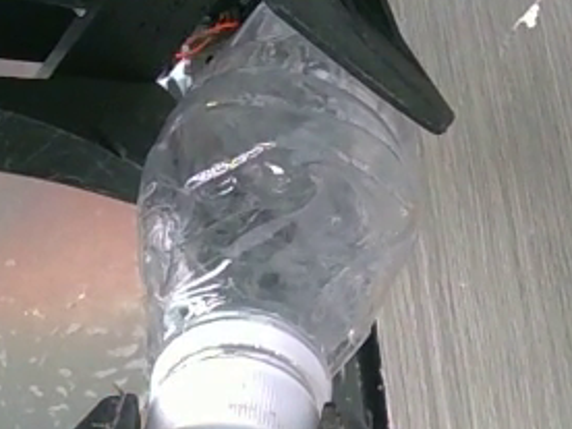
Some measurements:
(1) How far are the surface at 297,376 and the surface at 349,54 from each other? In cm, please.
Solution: The distance is about 10.7 cm.
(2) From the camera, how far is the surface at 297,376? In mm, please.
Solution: 146 mm.
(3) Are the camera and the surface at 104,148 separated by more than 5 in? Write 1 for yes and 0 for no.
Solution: 1
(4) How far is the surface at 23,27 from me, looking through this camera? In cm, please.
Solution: It's roughly 24.1 cm from the lens.
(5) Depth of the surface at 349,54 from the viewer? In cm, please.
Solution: Maybe 22.9 cm.
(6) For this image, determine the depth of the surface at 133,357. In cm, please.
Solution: I'd estimate 52.2 cm.
